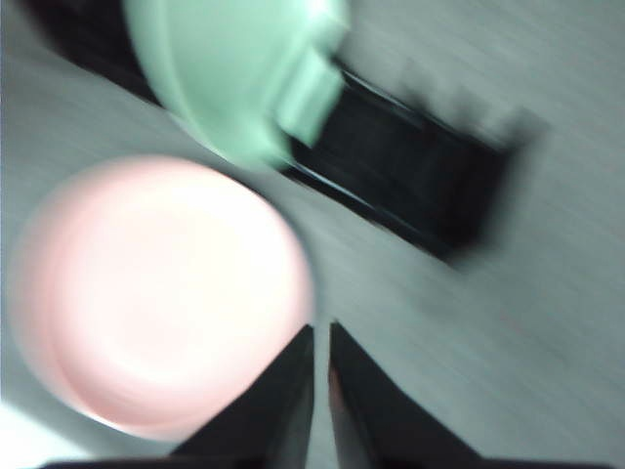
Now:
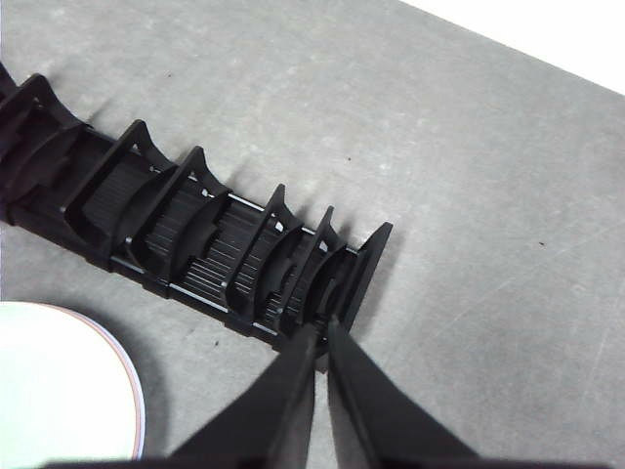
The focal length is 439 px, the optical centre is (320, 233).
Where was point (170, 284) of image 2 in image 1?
[314, 174]
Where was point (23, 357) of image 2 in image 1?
[186, 232]
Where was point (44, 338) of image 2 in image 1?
[203, 217]
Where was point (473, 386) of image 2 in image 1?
[602, 292]
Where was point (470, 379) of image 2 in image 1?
[600, 286]
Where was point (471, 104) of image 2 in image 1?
out of view
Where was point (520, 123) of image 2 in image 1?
out of view
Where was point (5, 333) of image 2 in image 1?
[168, 210]
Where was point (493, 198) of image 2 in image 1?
out of view
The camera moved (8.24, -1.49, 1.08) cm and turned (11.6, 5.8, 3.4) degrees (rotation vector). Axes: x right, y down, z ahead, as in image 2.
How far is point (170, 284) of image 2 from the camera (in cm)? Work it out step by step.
Same point in image 1: (314, 174)
Lens distortion: small
With the camera's turn undone = (314, 174) rotated by (-11.6, -5.8, -3.4) degrees = (269, 265)
Disparity in x = 269 - 170 = 99 px
Pixels from centre = 269 - 320 = -51 px
Depth = (focal length × move right - pixels from centre × move ahead) / disparity = (439 × 8.24 - (-51) × 1.08) / 99 = (3617.36 - (-55.08)) / 99 = 3672.44 / 99 = 37.1 cm
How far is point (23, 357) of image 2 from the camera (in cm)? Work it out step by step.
Same point in image 1: (186, 232)
Lens distortion: small
With the camera's turn undone = (186, 232) rotated by (-11.6, -5.8, -3.4) degrees = (135, 334)
Disparity in x = 135 - 23 = 112 px
Pixels from centre = 135 - 320 = -185 px
Depth = (focal length × move right - pixels from centre × move ahead) / disparity = (439 × 8.24 - (-185) × 1.08) / 112 = (3617.36 - (-199.8)) / 112 = 3817.16 / 112 = 34.1 cm
